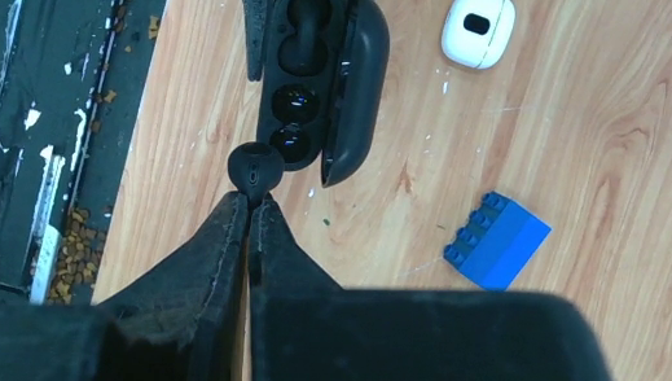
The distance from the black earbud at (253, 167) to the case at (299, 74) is 4.9 centimeters.
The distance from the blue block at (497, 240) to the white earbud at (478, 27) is 15.0 centimeters.
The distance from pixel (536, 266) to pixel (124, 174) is 32.3 centimeters.
